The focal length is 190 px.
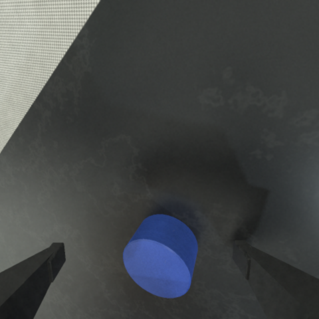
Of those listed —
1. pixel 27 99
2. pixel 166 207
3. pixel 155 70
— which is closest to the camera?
pixel 155 70

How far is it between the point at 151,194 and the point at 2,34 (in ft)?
4.572

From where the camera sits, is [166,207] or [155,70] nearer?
[155,70]

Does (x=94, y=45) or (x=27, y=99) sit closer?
(x=94, y=45)

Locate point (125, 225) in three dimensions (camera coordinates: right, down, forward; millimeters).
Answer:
(-29, 55, 154)

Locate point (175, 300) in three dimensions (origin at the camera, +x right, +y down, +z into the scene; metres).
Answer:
(0.014, 0.122, 0.162)

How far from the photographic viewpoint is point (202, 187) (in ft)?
0.392

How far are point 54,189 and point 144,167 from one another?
0.100 metres

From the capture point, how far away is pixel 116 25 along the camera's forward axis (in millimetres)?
105

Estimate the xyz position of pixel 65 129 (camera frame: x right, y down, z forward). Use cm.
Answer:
(-7.3, -2.3, 14.2)

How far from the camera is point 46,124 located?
147 millimetres

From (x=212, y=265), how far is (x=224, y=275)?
11mm

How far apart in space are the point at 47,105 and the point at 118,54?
73 mm

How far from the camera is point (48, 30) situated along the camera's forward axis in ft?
2.862

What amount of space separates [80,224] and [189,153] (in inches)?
5.11

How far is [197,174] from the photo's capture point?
0.118m

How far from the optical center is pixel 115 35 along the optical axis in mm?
106

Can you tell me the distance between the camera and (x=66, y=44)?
0.866 metres

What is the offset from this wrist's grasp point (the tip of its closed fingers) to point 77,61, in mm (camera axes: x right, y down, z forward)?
(-47, -121, 3)

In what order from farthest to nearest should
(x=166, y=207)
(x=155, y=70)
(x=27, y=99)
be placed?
(x=27, y=99), (x=166, y=207), (x=155, y=70)

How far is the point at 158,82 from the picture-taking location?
4.22 inches

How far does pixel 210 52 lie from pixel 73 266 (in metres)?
0.235

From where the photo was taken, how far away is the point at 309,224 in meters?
0.106

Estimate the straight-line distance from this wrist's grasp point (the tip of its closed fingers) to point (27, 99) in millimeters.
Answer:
1293
